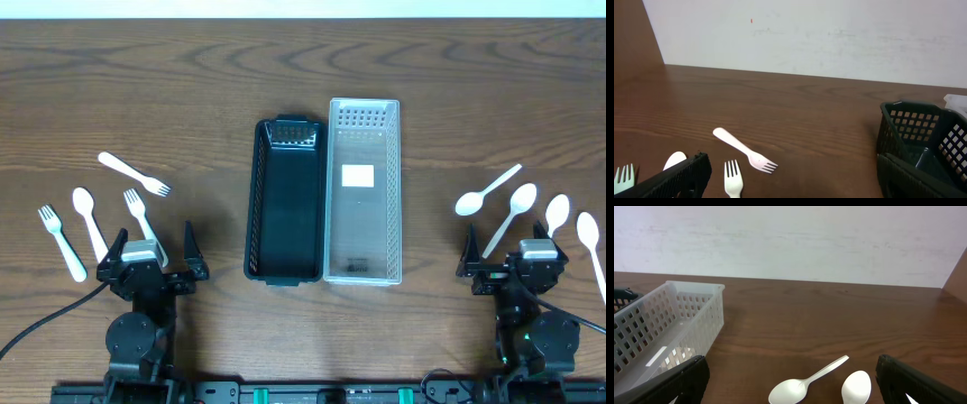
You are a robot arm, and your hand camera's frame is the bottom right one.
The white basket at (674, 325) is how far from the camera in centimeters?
37.9

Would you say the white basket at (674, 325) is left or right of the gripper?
left

